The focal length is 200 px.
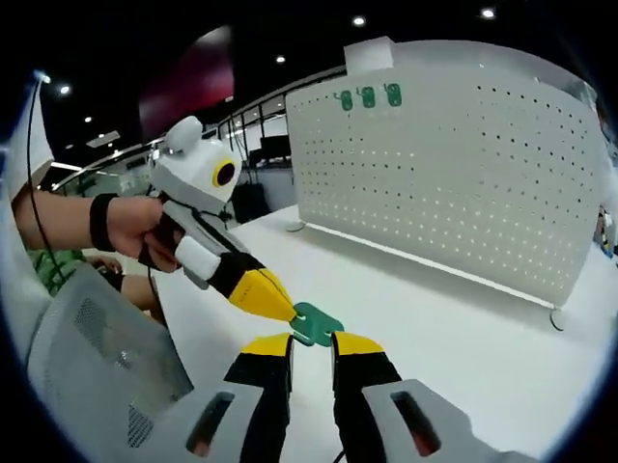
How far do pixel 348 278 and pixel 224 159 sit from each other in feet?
0.916

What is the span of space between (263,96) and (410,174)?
538.9 centimetres

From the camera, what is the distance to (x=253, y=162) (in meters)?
2.813

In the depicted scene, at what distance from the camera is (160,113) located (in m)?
0.554

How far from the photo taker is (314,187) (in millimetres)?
503

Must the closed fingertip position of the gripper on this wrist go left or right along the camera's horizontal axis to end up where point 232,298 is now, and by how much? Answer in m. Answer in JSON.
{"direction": "left", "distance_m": 0.066}

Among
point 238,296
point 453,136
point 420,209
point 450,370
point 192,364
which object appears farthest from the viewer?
point 420,209

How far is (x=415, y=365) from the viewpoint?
18.3 cm

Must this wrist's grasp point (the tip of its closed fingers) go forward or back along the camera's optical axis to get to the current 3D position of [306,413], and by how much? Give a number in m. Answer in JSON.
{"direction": "forward", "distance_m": 0.023}

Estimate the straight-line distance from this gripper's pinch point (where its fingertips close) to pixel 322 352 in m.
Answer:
0.126

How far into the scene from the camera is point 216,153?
14.3 cm

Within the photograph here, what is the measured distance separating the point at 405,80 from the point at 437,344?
40.8cm

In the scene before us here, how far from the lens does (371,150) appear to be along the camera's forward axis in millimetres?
355

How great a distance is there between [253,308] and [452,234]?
1.115 ft

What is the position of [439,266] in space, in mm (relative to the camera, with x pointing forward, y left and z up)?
(341, -249, -55)

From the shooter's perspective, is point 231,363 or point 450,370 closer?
point 450,370

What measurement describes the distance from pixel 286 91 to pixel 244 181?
265.4 cm

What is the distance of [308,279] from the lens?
1.183 feet

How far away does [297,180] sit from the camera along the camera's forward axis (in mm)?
539

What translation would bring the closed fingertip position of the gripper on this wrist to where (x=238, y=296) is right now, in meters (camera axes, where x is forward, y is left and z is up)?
(0.000, 0.062, 0.016)

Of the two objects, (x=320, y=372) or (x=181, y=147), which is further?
(x=320, y=372)

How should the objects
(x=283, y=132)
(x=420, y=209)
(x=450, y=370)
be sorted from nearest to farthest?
(x=450, y=370) < (x=420, y=209) < (x=283, y=132)

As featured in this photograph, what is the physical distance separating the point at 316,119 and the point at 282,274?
1.143 ft

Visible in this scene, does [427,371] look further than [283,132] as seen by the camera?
No

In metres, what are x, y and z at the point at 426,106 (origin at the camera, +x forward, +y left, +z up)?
(0.243, -0.186, 0.216)

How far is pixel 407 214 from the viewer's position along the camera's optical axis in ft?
1.163

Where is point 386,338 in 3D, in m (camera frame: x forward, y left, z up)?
(0.229, -0.096, -0.128)
